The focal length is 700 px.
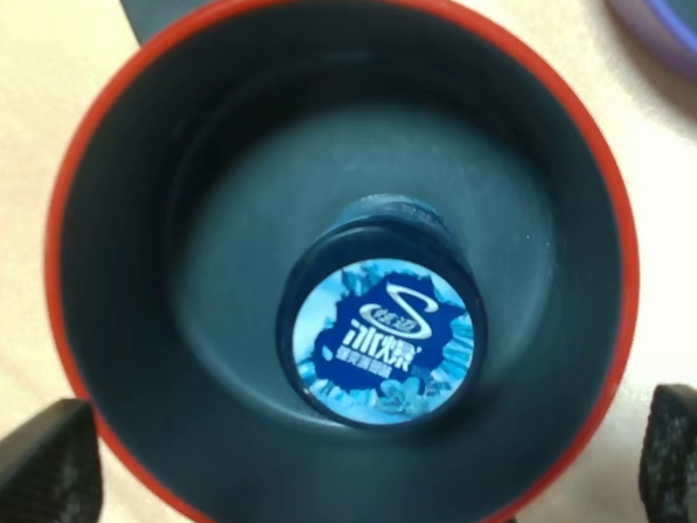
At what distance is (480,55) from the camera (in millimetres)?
171

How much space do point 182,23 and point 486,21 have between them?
6.7 centimetres

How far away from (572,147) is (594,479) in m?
0.129

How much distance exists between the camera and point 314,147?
0.755 ft

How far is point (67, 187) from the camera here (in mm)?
166

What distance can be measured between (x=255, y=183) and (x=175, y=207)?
2.7 centimetres

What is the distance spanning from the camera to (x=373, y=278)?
0.486 ft

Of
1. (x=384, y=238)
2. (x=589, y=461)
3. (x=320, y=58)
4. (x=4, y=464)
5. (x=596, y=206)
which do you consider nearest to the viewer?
(x=4, y=464)

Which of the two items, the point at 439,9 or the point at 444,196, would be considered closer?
the point at 439,9

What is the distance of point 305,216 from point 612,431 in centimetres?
12.7

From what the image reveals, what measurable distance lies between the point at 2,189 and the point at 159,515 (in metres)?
0.128

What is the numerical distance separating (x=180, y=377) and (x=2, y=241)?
8.1 centimetres

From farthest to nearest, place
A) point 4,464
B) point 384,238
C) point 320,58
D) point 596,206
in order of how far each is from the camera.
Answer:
1. point 320,58
2. point 596,206
3. point 384,238
4. point 4,464

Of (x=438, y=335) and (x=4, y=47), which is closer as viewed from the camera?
(x=438, y=335)

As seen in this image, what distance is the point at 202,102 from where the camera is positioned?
0.687 feet

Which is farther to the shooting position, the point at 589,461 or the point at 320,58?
the point at 589,461

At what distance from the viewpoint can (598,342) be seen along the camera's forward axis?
7.25 inches

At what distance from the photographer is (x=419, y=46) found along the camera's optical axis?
18.7 cm

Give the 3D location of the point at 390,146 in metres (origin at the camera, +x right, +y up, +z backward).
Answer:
(0.014, 0.037, -0.228)

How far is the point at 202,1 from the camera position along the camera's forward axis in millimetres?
164

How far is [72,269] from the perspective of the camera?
0.177m

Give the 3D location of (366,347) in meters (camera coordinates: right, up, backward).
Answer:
(0.004, -0.019, -0.153)

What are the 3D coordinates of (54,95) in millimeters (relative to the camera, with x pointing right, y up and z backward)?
(-97, 55, -234)
